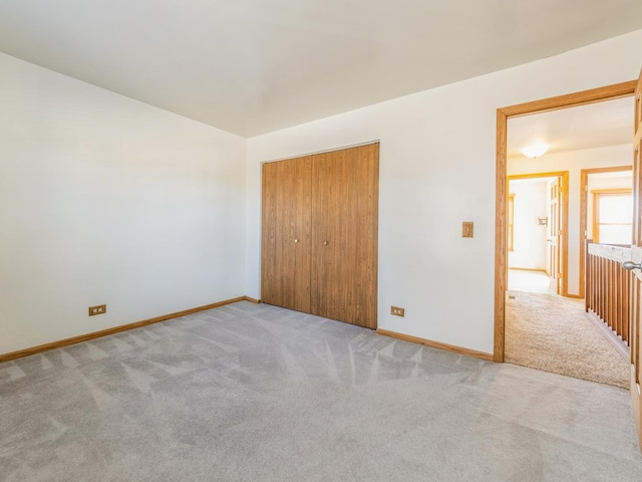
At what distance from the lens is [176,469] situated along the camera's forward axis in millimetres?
1291

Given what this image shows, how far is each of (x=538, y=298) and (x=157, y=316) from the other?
556 cm

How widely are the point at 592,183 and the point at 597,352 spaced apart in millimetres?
5929

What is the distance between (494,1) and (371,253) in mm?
2127

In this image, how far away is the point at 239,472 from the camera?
1.28 meters

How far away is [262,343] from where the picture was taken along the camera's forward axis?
270 centimetres

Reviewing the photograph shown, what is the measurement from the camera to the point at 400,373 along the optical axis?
7.14ft

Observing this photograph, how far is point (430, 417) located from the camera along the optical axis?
1665 millimetres

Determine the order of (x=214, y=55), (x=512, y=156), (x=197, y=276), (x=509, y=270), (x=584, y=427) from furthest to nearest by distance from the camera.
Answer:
1. (x=509, y=270)
2. (x=512, y=156)
3. (x=197, y=276)
4. (x=214, y=55)
5. (x=584, y=427)

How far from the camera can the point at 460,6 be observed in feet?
5.57

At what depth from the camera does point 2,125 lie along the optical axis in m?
2.26

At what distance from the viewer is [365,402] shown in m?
1.81

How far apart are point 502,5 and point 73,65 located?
323cm

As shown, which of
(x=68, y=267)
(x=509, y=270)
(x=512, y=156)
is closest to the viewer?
(x=68, y=267)

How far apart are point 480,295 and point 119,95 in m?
3.97

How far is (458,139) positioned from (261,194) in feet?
8.64

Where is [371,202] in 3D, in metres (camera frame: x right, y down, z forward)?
(0.55, -0.42, 3.07)

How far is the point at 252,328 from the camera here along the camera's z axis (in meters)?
3.09

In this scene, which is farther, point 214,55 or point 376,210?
point 376,210

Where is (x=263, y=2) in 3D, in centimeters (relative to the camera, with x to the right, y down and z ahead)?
(-34, -142, 170)

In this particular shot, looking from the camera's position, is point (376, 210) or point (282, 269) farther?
point (282, 269)

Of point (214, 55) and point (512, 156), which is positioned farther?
point (512, 156)

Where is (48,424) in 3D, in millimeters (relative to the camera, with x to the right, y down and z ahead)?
(-1507, 1013, 1576)
